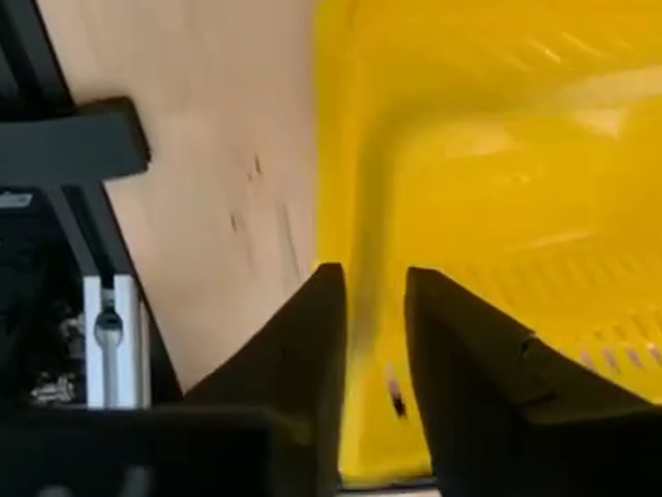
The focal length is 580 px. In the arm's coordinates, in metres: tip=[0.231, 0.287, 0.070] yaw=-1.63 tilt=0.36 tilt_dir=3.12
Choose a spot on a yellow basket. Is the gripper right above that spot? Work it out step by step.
Yellow basket: at (639, 47)
Where the gripper would land: (361, 67)
Offset right in the image ≈ 0.046 m
Offset up in the image ≈ 0.036 m
Image right, in the arm's axes = (cos(yaw), sin(yaw)) = (cos(-1.63), sin(-1.63)) = (-0.059, -0.998)
Image up, in the arm's axes = (-sin(yaw), cos(yaw)) = (0.998, -0.059)
Move = offset right × image right + offset up × image up = 0.046 × (-0.059, -0.998) + 0.036 × (0.998, -0.059) = (0.033, -0.048) m
New position = tip + move = (0.231, 0.287) + (0.033, -0.048) = (0.264, 0.239) m
Distance to move = √(0.033² + (-0.048)²) = 0.058 m
Lined up (within 0.02 m)? 0.058 ≥ 0.02, so no
